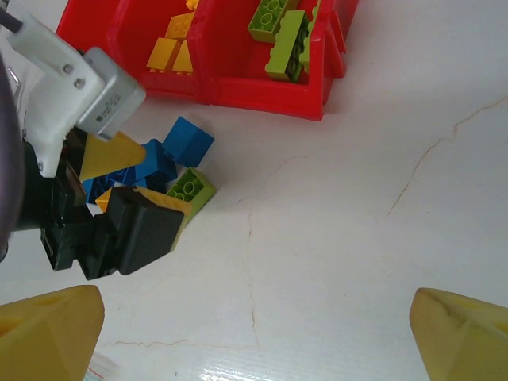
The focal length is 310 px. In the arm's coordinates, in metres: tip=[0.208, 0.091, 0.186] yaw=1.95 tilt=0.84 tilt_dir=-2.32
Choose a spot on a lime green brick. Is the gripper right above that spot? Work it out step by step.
Lime green brick: pixel (193, 188)
Where the gripper would land: (351, 286)
Error right in the picture ≈ -0.149 m
Error up in the picture ≈ 0.095 m
Picture right, in the arm's axes = (cos(yaw), sin(yaw)) = (cos(1.95), sin(1.95)) = (-0.370, 0.929)
Picture up, in the arm's axes = (-sin(yaw), cos(yaw)) = (-0.929, -0.370)
Move = error right * picture right + error up * picture up = -0.149 * (-0.370, 0.929) + 0.095 * (-0.929, -0.370) = (-0.033, -0.174) m
Target = tip + move = (0.208, 0.091) + (-0.033, -0.174) = (0.175, -0.083) m
Distance to move = sqrt((-0.033)^2 + (-0.174)^2) = 0.177 m
Lined up (within 0.02 m)? 0.177 >= 0.02, so no
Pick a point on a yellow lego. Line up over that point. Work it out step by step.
Yellow lego: pixel (164, 51)
Where the gripper would land: (351, 286)
Error right in the picture ≈ -0.182 m
Error up in the picture ≈ 0.257 m
Picture right, in the arm's axes = (cos(yaw), sin(yaw)) = (cos(1.95), sin(1.95)) = (-0.370, 0.929)
Picture up, in the arm's axes = (-sin(yaw), cos(yaw)) = (-0.929, -0.370)
Move = error right * picture right + error up * picture up = -0.182 * (-0.370, 0.929) + 0.257 * (-0.929, -0.370) = (-0.171, -0.264) m
Target = tip + move = (0.208, 0.091) + (-0.171, -0.264) = (0.037, -0.173) m
Distance to move = sqrt((-0.171)^2 + (-0.264)^2) = 0.315 m
Lined up before moving (within 0.02 m)? 0.315 >= 0.02, so no
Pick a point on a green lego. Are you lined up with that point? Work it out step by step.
Green lego: pixel (263, 28)
Where the gripper would land: (351, 286)
Error right in the picture ≈ -0.063 m
Error up in the picture ≈ 0.255 m
Picture right, in the arm's axes = (cos(yaw), sin(yaw)) = (cos(1.95), sin(1.95)) = (-0.370, 0.929)
Picture up, in the arm's axes = (-sin(yaw), cos(yaw)) = (-0.929, -0.370)
Move = error right * picture right + error up * picture up = -0.063 * (-0.370, 0.929) + 0.255 * (-0.929, -0.370) = (-0.214, -0.153) m
Target = tip + move = (0.208, 0.091) + (-0.214, -0.153) = (-0.006, -0.062) m
Distance to move = sqrt((-0.214)^2 + (-0.153)^2) = 0.263 m
Lined up (within 0.02 m)? 0.263 >= 0.02, so no
